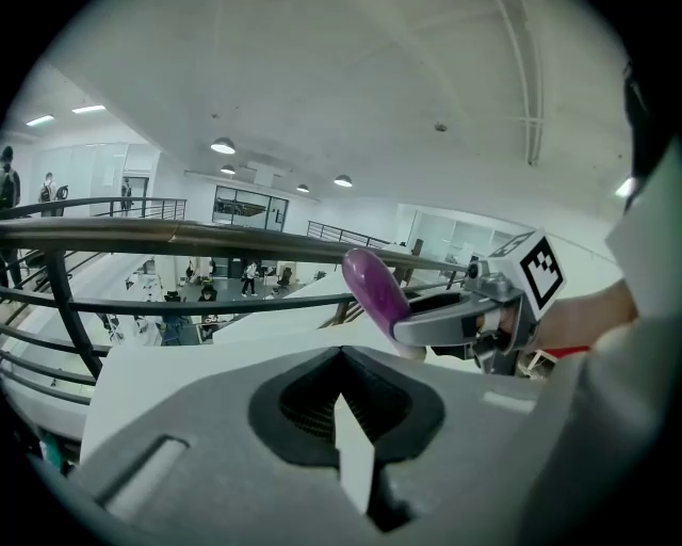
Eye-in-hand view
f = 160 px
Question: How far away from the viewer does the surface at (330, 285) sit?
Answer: approx. 105.3 inches

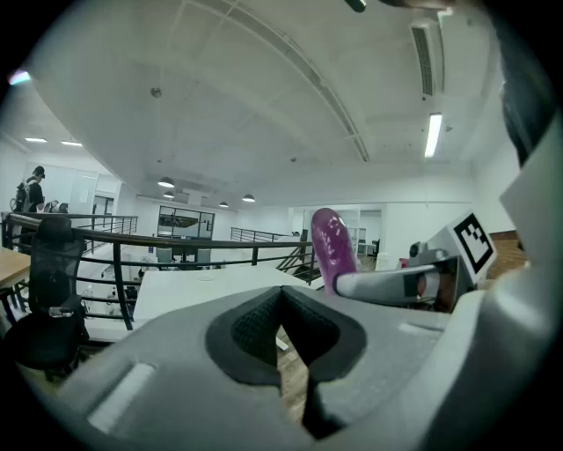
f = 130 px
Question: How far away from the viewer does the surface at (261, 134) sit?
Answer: approx. 124.3 inches

